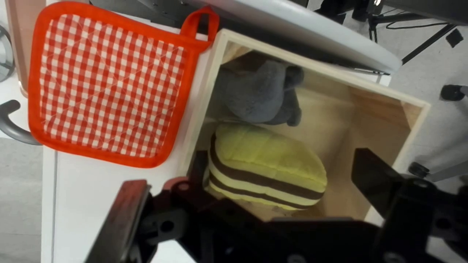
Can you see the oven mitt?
yes
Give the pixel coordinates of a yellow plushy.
(x=269, y=164)
